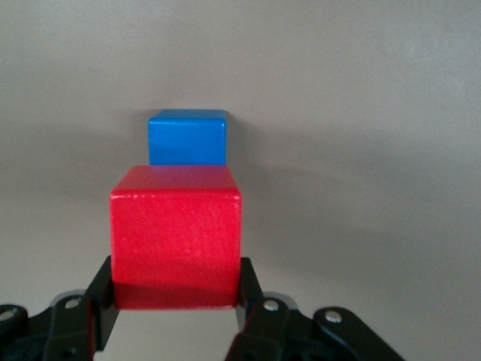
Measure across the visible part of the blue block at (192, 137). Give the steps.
Real size ≈ 5.2 cm
Edge pixels: (147, 137), (226, 137)
Apparent size = 226 - 147 = 79 px
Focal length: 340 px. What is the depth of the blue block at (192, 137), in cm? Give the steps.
Distance = focal length · real size / apparent size = 340 · 5.2 / 79 = 22.4 cm
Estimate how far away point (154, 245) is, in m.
0.128
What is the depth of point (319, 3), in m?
0.235
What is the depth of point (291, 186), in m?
0.271
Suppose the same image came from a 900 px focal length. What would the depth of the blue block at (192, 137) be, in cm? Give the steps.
Distance = focal length · real size / apparent size = 900 · 5.2 / 79 = 59.2 cm
